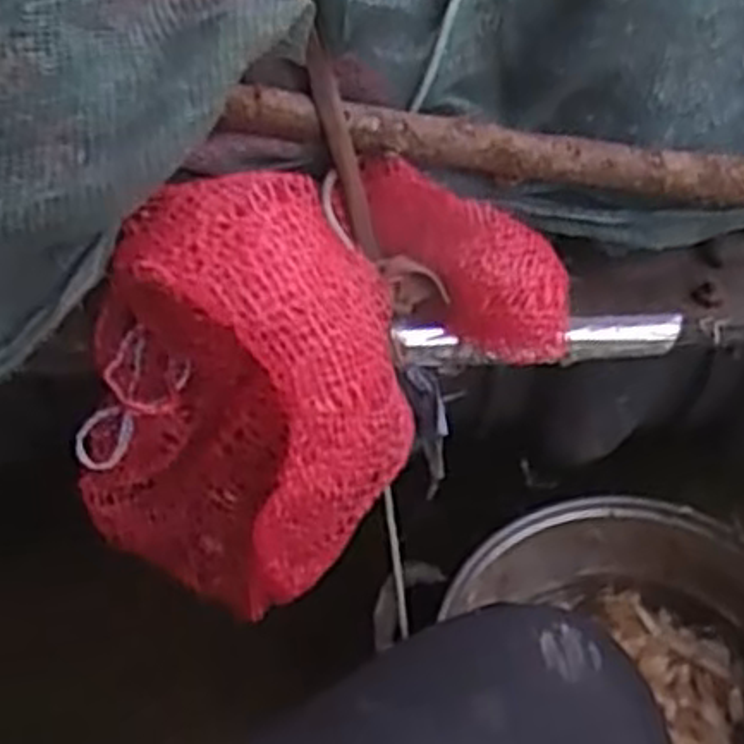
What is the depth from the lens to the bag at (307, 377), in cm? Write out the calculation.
Edge pixels: (93, 349), (564, 349)
True size parallel to the image plane ~ 22.6 cm
Size in pixels = 564 - 93 = 471 px
Focal length ~ 1060 px
Distance from the camera = focal length * true size / size in pixels = 1060 * 22.6 / 471 = 50.9 cm
